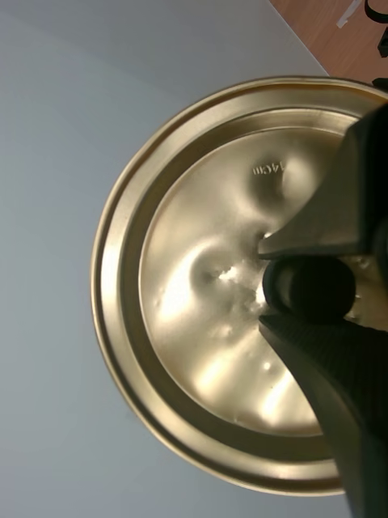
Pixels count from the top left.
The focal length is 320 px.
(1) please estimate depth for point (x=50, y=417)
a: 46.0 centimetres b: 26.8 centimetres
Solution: b
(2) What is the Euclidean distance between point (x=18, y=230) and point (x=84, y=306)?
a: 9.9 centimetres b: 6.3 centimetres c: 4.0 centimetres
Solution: a
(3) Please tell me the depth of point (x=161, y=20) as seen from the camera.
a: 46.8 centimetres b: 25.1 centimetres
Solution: a
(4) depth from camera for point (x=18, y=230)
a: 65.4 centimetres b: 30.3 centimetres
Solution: b
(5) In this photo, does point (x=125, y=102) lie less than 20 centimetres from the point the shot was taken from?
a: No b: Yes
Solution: a
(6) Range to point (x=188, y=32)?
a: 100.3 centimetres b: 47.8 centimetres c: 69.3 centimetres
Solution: b
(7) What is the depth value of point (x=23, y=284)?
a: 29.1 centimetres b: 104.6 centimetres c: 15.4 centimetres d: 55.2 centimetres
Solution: a
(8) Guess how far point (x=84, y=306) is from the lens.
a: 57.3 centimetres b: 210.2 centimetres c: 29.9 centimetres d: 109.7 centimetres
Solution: c
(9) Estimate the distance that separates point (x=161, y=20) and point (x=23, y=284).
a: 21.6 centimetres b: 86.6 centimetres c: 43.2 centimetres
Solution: c
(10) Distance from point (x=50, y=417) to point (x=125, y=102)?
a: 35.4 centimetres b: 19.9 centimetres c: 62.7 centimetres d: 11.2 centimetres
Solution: a
